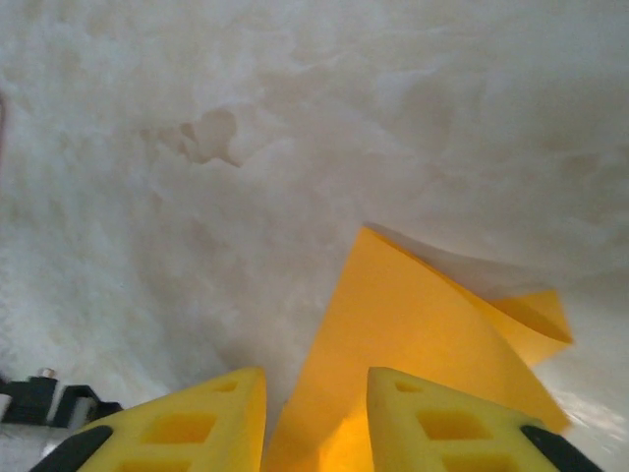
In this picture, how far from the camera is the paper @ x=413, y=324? 0.146 meters
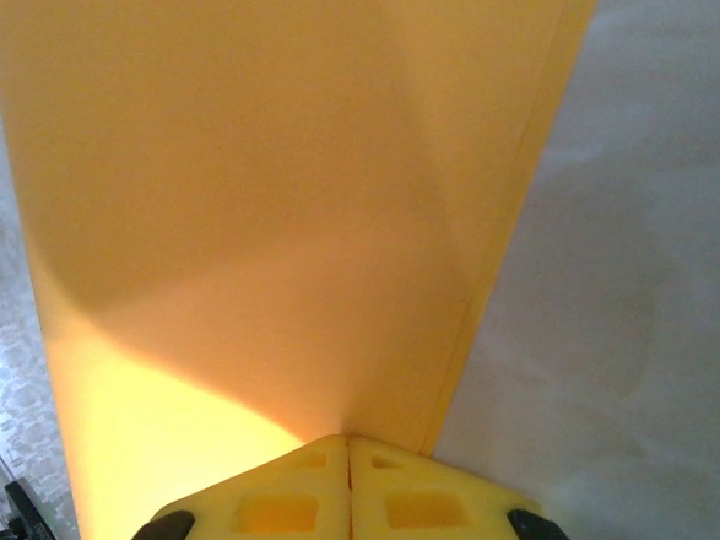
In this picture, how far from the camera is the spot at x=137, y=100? 0.104 meters
